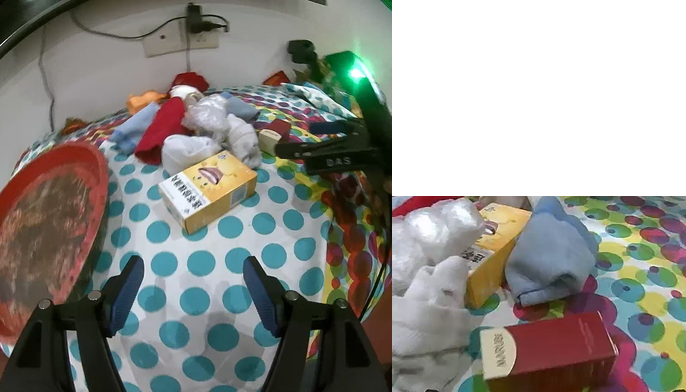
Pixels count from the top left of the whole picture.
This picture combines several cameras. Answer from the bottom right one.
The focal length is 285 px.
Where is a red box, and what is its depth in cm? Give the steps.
Location: (552, 357)
Edge pixels: (482, 369), (614, 344)
Size in the image = √((614 − 482)² + (369 − 344)²) = 134 px
Physical size ≈ 6.2 cm
Distance from the camera = focal length × physical size ÷ size in the image = 285 × 6.2 ÷ 134 = 13.2 cm
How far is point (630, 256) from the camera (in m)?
0.22
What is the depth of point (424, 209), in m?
0.15
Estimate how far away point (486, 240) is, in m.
0.19
